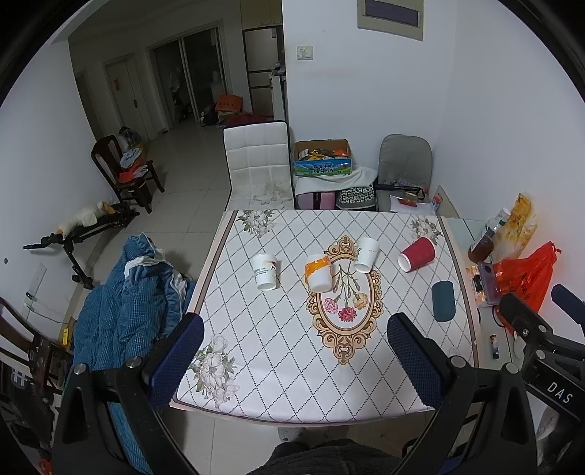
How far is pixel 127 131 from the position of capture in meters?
2.474

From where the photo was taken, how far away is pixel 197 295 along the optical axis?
2.057ft

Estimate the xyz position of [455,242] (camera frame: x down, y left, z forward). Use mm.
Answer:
(-20, -624, 704)

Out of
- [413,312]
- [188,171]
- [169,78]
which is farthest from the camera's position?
[169,78]

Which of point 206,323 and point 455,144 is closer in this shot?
point 206,323

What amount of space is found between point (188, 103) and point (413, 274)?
5.091 metres

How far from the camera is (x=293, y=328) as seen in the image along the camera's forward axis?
1.840 ft

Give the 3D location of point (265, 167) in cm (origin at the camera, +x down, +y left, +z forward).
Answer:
(-51.1, 18.0, 134.6)

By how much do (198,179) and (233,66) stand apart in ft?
7.536

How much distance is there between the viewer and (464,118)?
79.0cm

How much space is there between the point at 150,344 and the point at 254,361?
2.138ft

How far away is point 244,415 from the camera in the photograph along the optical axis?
418 millimetres

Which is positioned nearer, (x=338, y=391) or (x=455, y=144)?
(x=338, y=391)

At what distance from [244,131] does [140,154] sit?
1478 mm

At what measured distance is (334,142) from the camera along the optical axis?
1.308 metres

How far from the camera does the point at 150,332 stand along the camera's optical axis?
816 millimetres

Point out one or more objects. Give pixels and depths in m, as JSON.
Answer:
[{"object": "blue blanket", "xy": [120, 311], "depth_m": 0.817}, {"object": "orange-and-white cup", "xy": [318, 272], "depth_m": 0.586}, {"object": "white cup", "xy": [366, 255], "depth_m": 0.625}, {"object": "carton", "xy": [321, 157], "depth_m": 1.264}, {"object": "dark teal case", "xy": [443, 301], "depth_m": 0.517}, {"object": "patterned table", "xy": [255, 358], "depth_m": 0.511}]

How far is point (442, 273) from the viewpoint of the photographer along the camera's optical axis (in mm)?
629
